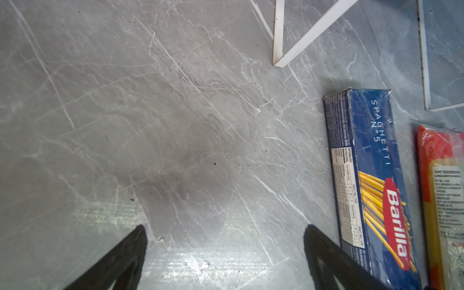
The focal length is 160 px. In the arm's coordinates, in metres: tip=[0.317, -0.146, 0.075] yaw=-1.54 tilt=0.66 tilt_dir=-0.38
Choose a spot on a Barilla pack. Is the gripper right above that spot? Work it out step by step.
Barilla pack: at (371, 176)
Spot straight below the gripper: (204, 208)
Gap right in the picture ≈ 0.170 m
Gap up in the picture ≈ 0.027 m
Picture right, in the arm's axes = (cos(yaw), sin(yaw)) = (cos(-1.54), sin(-1.54)) = (0.031, -1.000)
Picture up, in the arm's axes = (-sin(yaw), cos(yaw)) = (1.000, 0.031)
Move = gap right × picture right + gap up × picture up = 0.170 × (0.031, -1.000) + 0.027 × (1.000, 0.031) = (0.032, -0.169) m
Goal = tip + move = (0.317, -0.146) + (0.032, -0.169) = (0.349, -0.315) m
Length of the move = √(0.032² + (-0.169)²) = 0.172 m
Lined up (within 0.02 m)? 0.172 ≥ 0.02, so no
